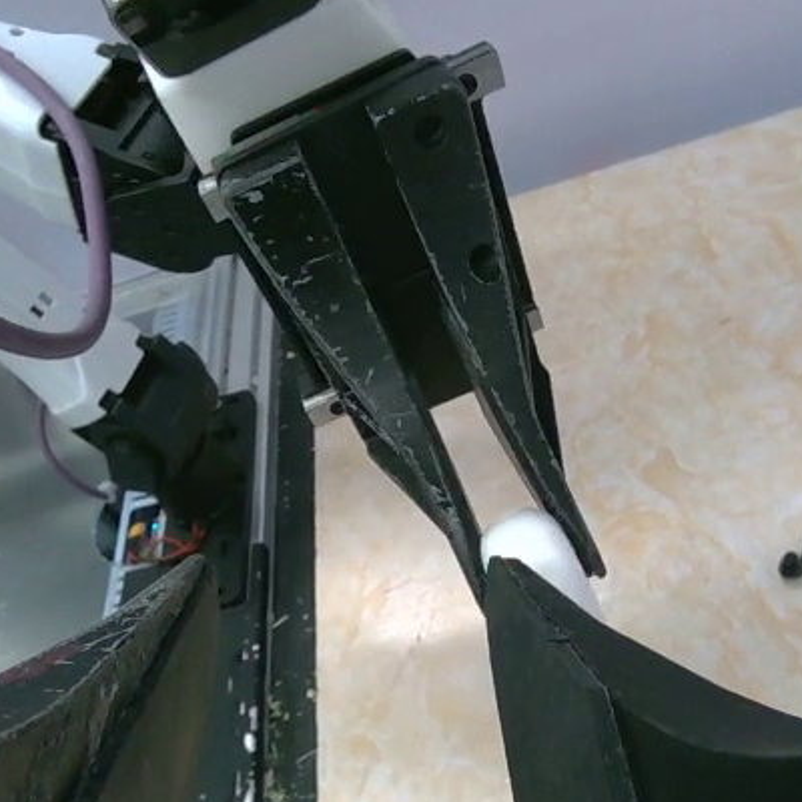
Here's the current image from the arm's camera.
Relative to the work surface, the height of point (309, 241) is 13.5 inches.
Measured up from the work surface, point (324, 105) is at 14.2 inches.
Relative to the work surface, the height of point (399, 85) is 14.2 inches.
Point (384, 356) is 12.5 inches above the work surface.
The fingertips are 12.9 inches off the work surface.
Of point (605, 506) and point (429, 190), point (605, 506) is lower.
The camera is 17.8 inches above the work surface.
